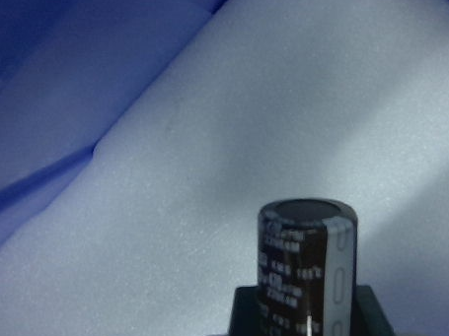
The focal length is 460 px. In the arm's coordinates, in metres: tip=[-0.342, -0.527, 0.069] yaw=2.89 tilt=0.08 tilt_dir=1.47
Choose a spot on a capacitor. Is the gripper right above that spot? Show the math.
Capacitor: at (307, 235)
Where the gripper would land: (303, 312)
Error right in the picture ≈ -0.001 m
Error up in the picture ≈ 0.039 m
Picture right, in the arm's axes = (cos(yaw), sin(yaw)) = (cos(2.89), sin(2.89)) = (-0.969, 0.249)
Picture up, in the arm's axes = (-sin(yaw), cos(yaw)) = (-0.249, -0.969)
Move = error right × picture right + error up × picture up = -0.001 × (-0.969, 0.249) + 0.039 × (-0.249, -0.969) = (-0.009, -0.038) m
New position = tip + move = (-0.342, -0.527) + (-0.009, -0.038) = (-0.351, -0.565) m
Distance to move = √((-0.009)² + (-0.038)²) = 0.039 m
Lined up (within 0.02 m)? 0.039 ≥ 0.02, so no
